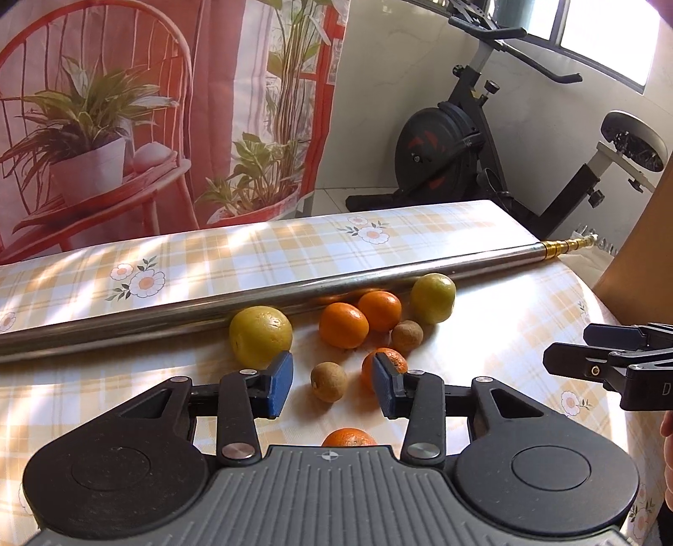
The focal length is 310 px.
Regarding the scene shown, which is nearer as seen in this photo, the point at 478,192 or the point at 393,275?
the point at 393,275

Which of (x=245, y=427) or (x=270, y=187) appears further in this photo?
(x=270, y=187)

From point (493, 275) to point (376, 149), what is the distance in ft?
3.920

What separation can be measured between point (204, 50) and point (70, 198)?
1.167 ft

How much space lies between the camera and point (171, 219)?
593 mm

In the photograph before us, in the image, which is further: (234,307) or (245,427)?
(234,307)

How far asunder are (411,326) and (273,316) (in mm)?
115

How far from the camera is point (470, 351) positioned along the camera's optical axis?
276 mm

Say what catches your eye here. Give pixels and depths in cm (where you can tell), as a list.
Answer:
- dull yellow citrus [260, 336]: 21.4 cm
- orange tangerine [398, 359]
- steel pole [168, 313]: 22.4 cm
- small brown fruit [328, 381]: 21.3 cm

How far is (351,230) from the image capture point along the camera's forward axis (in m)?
0.395

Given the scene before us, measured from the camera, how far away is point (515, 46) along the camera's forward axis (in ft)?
2.785

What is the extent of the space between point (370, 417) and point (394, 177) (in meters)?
1.476

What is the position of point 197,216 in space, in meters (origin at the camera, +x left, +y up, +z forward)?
(0.307, 0.158, 0.671)

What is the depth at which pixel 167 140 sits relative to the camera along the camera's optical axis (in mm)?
491

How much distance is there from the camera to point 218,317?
0.238 meters

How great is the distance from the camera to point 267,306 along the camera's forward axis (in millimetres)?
249

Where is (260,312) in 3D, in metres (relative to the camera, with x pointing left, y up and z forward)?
(0.050, -0.020, 0.219)

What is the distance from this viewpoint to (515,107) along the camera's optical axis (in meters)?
0.970
